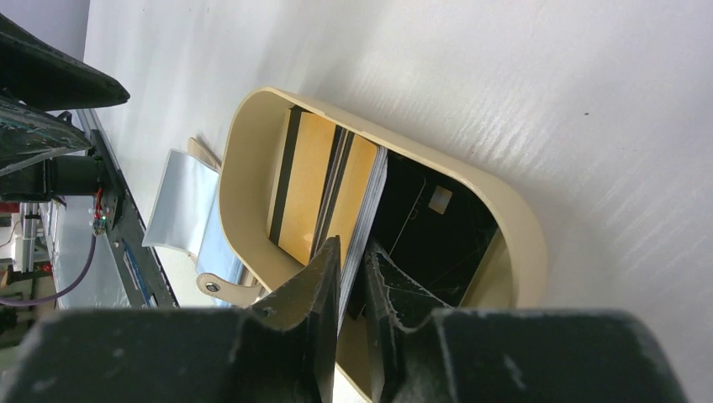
Q1. I need the actual distance from the spot at [118, 35] to the spot at [178, 146], not the on-screen one.
1: 42.7 cm
2: 28.7 cm
3: 19.3 cm
A1. 2

Q2. Guess how far the spot at [118, 35] is from the lens.
1: 88.3 cm
2: 53.2 cm
A2. 2

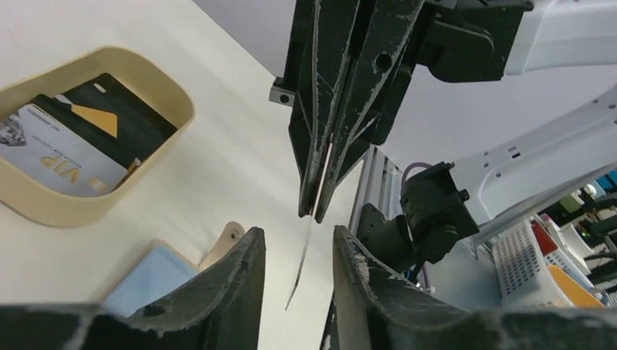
Q3. I need the actual distance from the spot at [103, 105] to the spot at [90, 43], not the on-screen one.
1: 6.8 cm
2: 11.3 cm
3: 2.5 cm
4: 4.1 cm
A3. 2

Q4. Guess how far the spot at [260, 236] is from the lens.
1: 9.1 cm
2: 12.9 cm
3: 18.4 cm
4: 26.1 cm
A4. 2

